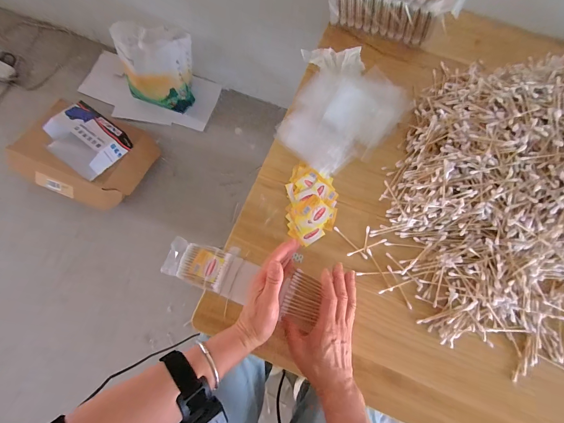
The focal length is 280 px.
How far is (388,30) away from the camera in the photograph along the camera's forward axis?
593mm

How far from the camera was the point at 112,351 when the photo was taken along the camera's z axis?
107.3 cm

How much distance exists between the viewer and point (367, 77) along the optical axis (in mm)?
548

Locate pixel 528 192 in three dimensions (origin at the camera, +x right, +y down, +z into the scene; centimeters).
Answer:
(37.9, -3.0, 44.1)

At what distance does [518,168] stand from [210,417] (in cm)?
56.7

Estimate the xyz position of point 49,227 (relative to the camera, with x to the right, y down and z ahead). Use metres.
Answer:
(-1.210, 0.085, 1.407)

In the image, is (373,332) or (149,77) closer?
(373,332)

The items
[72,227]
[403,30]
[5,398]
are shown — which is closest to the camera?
[403,30]

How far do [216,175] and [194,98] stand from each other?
0.408 meters

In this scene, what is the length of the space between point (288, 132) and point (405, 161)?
222mm

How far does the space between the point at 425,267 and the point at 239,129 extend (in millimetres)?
1096

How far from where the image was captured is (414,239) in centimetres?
48.7

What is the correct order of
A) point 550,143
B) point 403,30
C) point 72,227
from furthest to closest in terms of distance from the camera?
point 72,227 > point 403,30 > point 550,143

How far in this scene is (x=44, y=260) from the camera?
1.500 m

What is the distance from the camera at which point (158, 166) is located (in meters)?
1.388

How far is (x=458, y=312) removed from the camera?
0.452 meters

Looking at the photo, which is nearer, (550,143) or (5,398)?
(550,143)

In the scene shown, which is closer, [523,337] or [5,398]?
[523,337]

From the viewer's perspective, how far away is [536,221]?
17.27 inches

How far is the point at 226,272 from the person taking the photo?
1.480ft

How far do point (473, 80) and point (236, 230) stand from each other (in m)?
0.511

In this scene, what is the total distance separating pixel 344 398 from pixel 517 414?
11.56 inches

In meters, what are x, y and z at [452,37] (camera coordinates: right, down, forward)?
(0.391, -0.401, 0.656)
